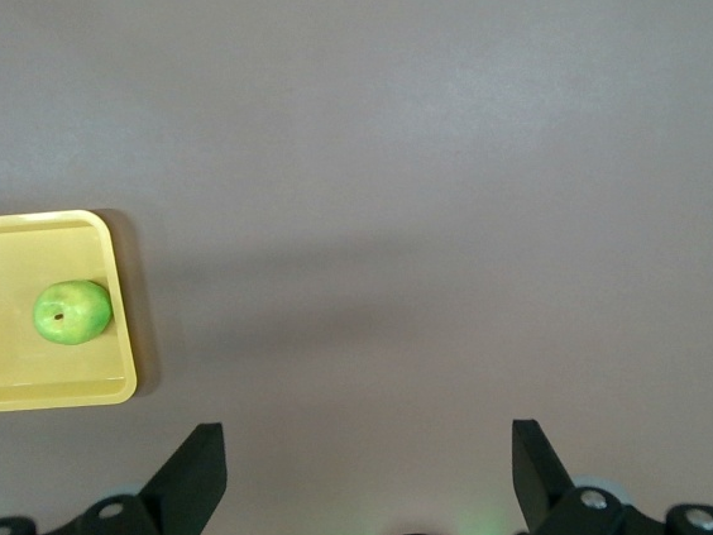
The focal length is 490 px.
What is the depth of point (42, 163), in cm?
62.9
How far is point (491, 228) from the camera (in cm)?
62.5
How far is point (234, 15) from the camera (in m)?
0.587
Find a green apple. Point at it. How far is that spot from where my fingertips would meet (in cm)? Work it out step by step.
Where the fingertips would meet: at (369, 430), depth ≈ 16.4 cm
Green apple: at (73, 310), depth ≈ 59.3 cm
Forward = object depth - fingertip depth = 59.3 - 16.4 = 42.9 cm
Right of the fingertips ≈ -39.0 cm
Down from the fingertips ≈ 1.1 cm
Total distance = √(forward² + right² + down²) = √(42.9² + (-39.0)² + 1.1²) = 58.0 cm
